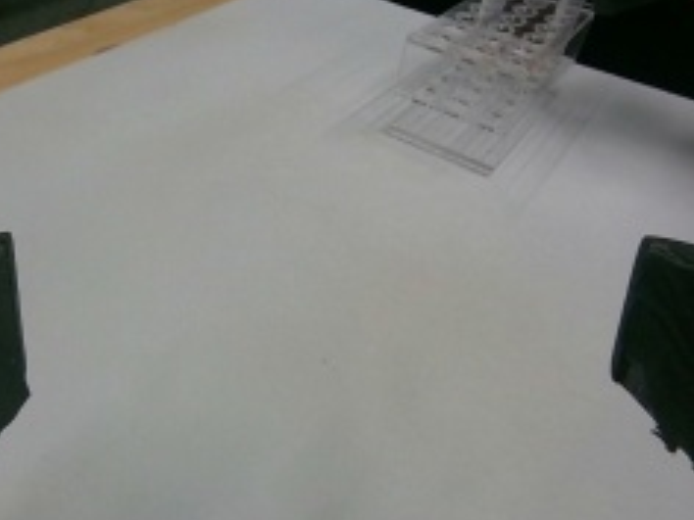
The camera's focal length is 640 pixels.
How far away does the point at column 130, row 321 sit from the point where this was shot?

29.1 cm from the camera.

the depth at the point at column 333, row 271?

Roughly 34.1 cm.

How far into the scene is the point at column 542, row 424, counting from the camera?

Around 29.3 cm.

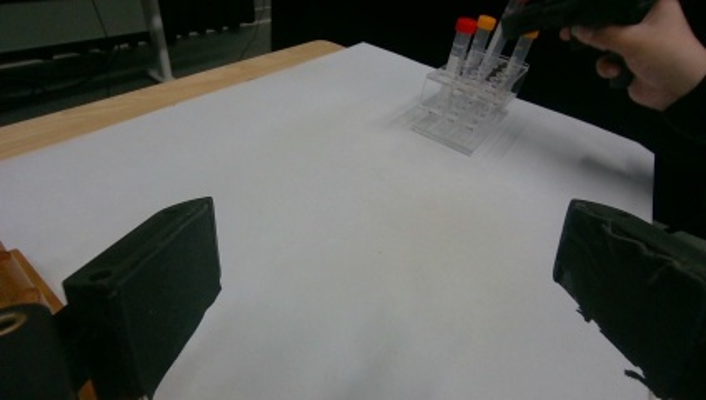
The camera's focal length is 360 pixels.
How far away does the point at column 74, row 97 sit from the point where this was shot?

154.2 cm from the camera.

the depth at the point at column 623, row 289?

Roughly 7.0 cm.

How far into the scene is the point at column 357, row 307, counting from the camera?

Around 24.8 cm.

